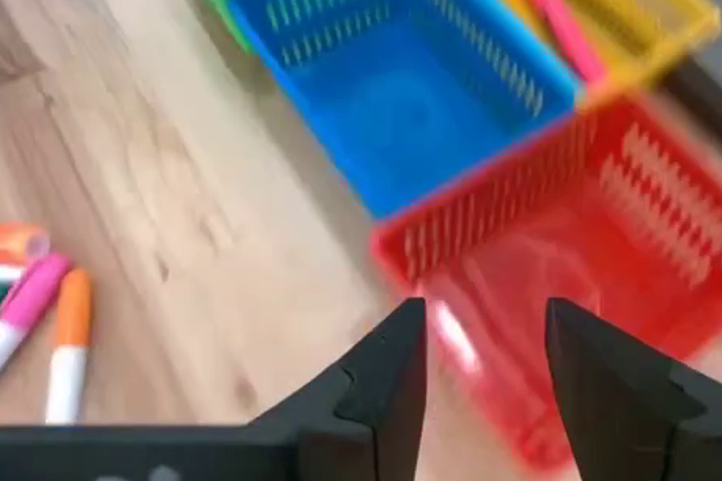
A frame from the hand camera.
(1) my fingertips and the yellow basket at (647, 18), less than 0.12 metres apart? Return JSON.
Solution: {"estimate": false}
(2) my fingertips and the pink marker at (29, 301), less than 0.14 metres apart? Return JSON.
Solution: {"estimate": false}
